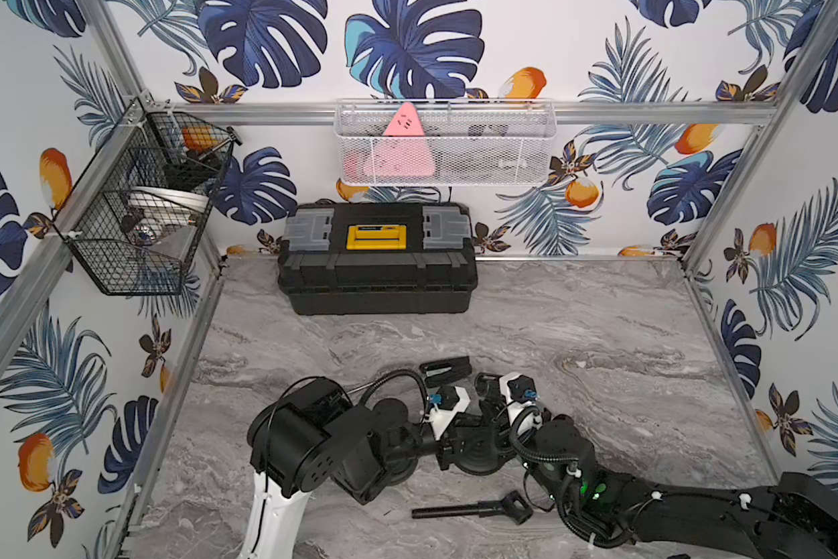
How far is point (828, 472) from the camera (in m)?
0.837
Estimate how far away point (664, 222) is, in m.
1.204
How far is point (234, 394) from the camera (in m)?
1.003
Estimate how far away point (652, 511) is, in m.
0.579
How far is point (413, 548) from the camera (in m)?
0.824
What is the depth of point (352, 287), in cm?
103.0
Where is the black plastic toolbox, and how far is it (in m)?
(339, 258), 0.995 m
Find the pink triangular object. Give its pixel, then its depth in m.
(404, 148), 0.938 m
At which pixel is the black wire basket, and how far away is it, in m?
(134, 224), 0.851 m
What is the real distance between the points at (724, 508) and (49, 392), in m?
0.886
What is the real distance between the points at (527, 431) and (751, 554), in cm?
31.2
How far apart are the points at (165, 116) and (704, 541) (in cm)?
106.6
